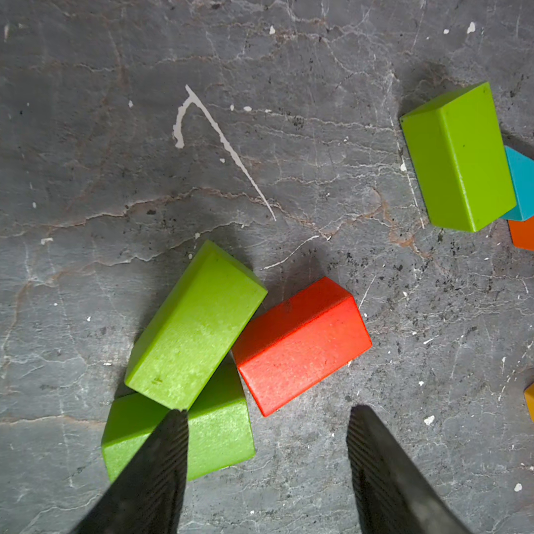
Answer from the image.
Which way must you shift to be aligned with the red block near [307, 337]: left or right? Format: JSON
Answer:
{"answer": "right"}
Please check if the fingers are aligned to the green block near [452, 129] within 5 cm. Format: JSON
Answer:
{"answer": false}
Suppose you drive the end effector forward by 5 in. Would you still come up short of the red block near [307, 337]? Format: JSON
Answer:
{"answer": false}
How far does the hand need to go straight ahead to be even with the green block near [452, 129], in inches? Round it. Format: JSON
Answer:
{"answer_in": 4}
